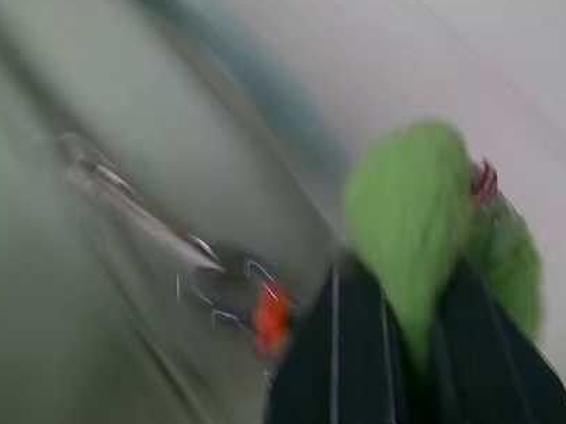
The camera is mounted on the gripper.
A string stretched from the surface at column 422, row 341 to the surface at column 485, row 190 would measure 3.7 cm.
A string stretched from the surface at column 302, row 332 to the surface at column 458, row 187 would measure 3.1 cm.
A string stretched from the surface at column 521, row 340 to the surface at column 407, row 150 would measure 3.1 cm.
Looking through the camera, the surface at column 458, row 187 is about 7.8 cm away.
